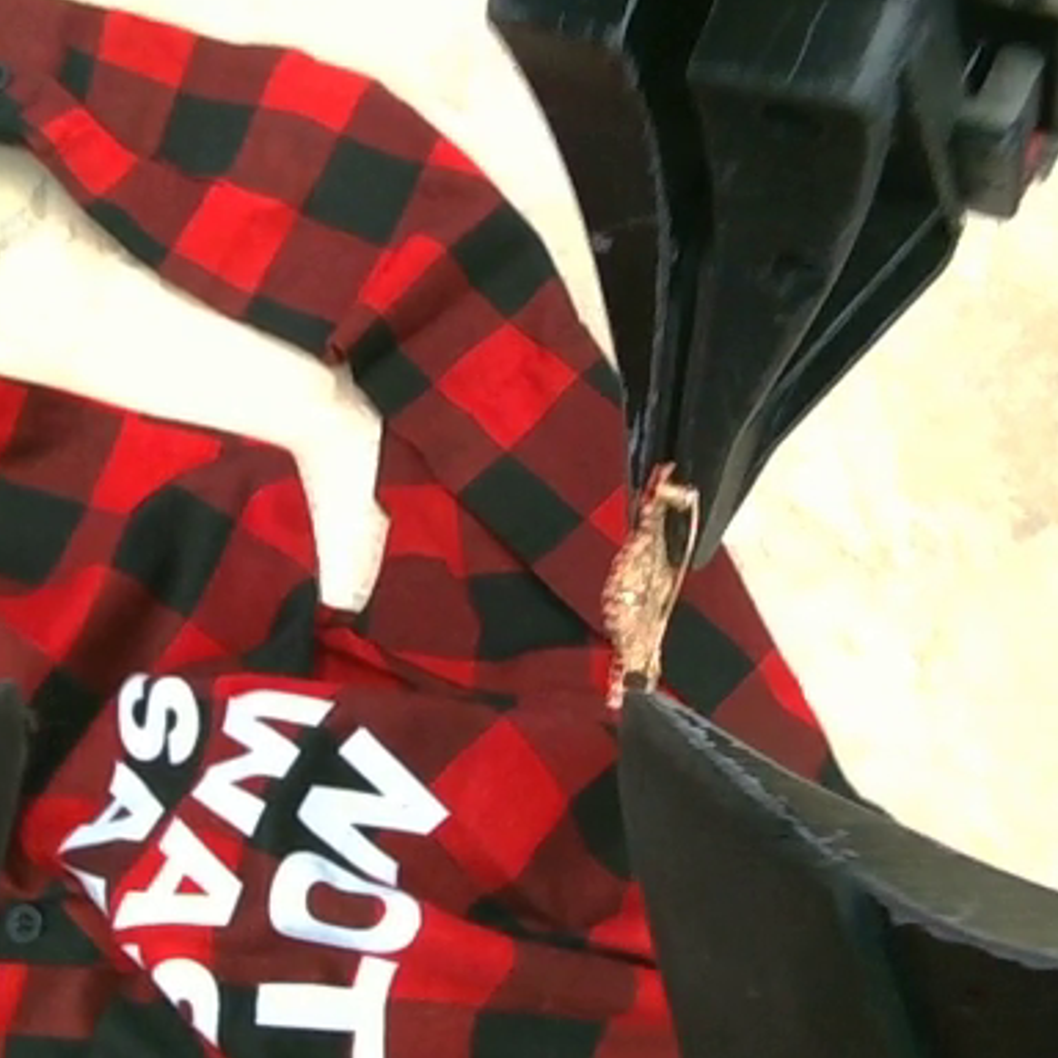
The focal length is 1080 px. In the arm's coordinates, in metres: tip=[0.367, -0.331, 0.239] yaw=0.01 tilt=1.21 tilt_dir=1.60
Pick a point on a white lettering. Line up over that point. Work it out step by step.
White lettering: at (307, 872)
Going straight down, the gripper lands at: (373, 830)
Gap right in the image ≈ -0.015 m
Gap up in the image ≈ -0.013 m
Image right, in the arm's axes = (cos(yaw), sin(yaw)) = (cos(0.01), sin(0.01)) = (1.000, 0.010)
Image up, in the arm's axes = (-sin(yaw), cos(yaw)) = (-0.010, 1.000)
Move = gap right · image right + gap up · image up = -0.015 · (1.000, 0.010) + (-0.013) · (-0.010, 1.000) = (-0.015, -0.013) m
Target = tip + move = (0.367, -0.331) + (-0.015, -0.013) = (0.352, -0.344) m
Length of the move = √((-0.015)² + (-0.013)²) = 0.01985 m
Lined up before the move (within 0.02 m)? 0.01985 < 0.02, so yes
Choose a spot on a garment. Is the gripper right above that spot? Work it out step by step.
Garment: at (318, 927)
Going straight down, the gripper lands at: (373, 830)
Gap right in the image ≈ -0.012 m
Gap up in the image ≈ -0.026 m
Image right, in the arm's axes = (cos(yaw), sin(yaw)) = (cos(0.01), sin(0.01)) = (1.000, 0.010)
Image up, in the arm's axes = (-sin(yaw), cos(yaw)) = (-0.010, 1.000)
Move = gap right · image right + gap up · image up = -0.012 · (1.000, 0.010) + (-0.026) · (-0.010, 1.000) = (-0.012, -0.026) m
Target = tip + move = (0.367, -0.331) + (-0.012, -0.026) = (0.355, -0.357) m
Length of the move = √((-0.012)² + (-0.026)²) = 0.029 m
Lined up (within 0.02 m)? 0.029 ≥ 0.02, so no
